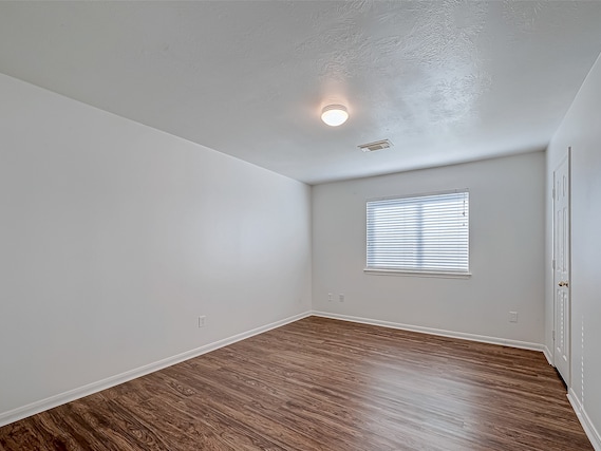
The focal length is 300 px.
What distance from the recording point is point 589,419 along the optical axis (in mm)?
1912

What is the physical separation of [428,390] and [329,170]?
124 inches

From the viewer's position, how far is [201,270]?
3608 mm

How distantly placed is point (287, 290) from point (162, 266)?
2303 mm

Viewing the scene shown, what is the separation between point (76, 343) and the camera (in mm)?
2570

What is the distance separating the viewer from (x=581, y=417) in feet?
6.75

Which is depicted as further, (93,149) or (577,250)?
(93,149)

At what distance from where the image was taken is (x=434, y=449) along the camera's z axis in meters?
1.84

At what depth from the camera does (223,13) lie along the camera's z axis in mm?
1569

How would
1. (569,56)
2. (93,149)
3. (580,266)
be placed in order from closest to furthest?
(569,56)
(580,266)
(93,149)

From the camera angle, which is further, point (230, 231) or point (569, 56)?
point (230, 231)

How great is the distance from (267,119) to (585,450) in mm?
3356

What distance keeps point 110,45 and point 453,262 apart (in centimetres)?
438

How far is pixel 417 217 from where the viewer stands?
4.51 m

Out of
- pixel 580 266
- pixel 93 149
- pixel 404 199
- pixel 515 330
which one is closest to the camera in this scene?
pixel 580 266

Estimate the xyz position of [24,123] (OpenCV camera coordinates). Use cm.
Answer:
(-208, -78, 234)

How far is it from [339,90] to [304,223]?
11.0 ft

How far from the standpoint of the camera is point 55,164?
2495 mm

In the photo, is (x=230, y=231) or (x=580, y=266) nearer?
(x=580, y=266)

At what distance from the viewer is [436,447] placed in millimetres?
1864

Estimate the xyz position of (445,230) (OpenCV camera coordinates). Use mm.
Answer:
(2120, 78, 4263)

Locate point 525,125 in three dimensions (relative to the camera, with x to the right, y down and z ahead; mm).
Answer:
(2203, -979, 2823)

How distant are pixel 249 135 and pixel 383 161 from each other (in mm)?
1888
